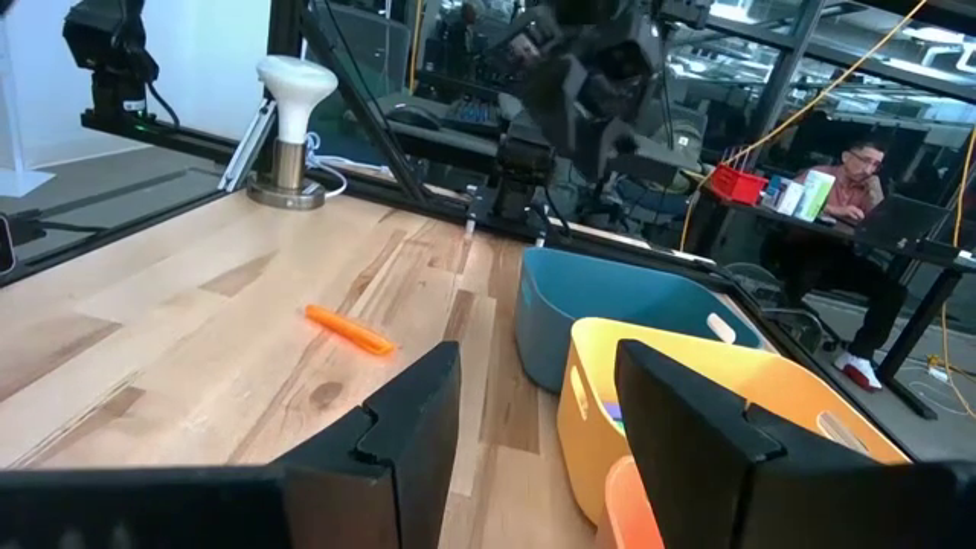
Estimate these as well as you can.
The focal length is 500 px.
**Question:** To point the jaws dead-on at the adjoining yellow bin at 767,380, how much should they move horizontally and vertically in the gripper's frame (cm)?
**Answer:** right 20.8 centimeters, then down 15.9 centimeters

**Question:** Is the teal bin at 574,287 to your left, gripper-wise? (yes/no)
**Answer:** no

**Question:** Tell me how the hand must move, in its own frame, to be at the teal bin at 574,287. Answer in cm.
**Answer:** right 7.4 centimeters, then down 13.3 centimeters, then forward 37.4 centimeters

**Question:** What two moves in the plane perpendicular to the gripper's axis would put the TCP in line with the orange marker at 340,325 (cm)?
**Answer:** left 13.5 centimeters, then down 12.7 centimeters

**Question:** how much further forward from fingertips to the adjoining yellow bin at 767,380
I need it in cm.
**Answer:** 24.1 centimeters

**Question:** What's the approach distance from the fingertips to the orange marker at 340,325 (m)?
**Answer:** 0.274 meters

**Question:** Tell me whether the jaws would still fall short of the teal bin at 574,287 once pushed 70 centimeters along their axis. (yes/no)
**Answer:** no

